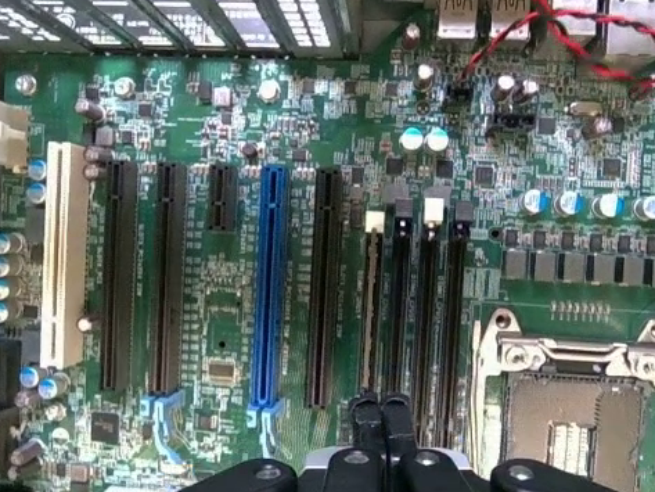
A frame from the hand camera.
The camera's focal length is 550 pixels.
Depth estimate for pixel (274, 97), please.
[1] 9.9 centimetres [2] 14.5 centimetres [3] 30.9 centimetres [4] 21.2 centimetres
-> [4] 21.2 centimetres
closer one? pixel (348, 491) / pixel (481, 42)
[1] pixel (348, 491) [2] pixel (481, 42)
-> [1] pixel (348, 491)
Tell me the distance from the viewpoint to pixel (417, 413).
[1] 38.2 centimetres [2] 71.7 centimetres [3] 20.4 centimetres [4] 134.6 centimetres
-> [3] 20.4 centimetres
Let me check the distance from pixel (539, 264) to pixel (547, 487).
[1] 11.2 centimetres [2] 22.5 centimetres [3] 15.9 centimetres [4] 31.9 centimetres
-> [1] 11.2 centimetres
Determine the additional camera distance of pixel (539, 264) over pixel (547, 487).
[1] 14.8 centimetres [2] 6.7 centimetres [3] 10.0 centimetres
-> [3] 10.0 centimetres
